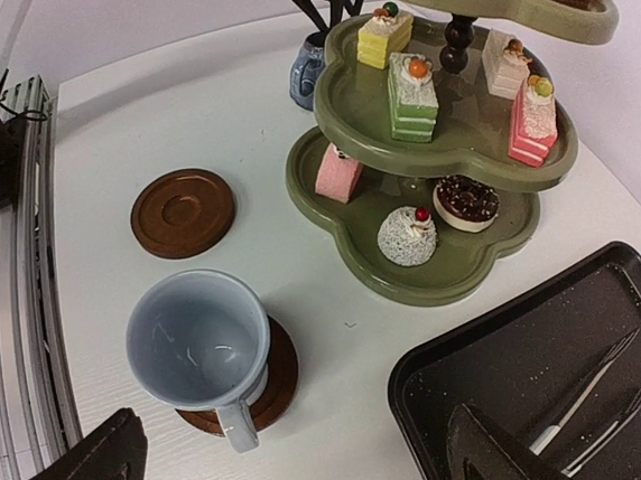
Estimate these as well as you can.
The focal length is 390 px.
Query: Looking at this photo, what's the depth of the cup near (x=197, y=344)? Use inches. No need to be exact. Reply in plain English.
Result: Roughly 10 inches.
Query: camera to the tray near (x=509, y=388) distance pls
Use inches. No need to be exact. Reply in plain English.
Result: About 11 inches.
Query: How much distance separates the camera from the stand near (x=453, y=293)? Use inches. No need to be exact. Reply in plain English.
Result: I'd estimate 13 inches.
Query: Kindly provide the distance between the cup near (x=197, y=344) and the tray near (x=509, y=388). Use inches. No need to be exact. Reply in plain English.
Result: Somewhere around 10 inches.
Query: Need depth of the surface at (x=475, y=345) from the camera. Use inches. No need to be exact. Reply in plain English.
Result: The camera is 12 inches from the surface at (x=475, y=345).
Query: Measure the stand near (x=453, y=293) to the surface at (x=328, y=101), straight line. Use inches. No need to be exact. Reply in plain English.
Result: About 8 inches.
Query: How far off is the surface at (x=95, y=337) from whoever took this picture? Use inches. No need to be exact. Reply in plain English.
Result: About 12 inches from the camera.
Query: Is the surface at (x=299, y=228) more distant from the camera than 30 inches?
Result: No
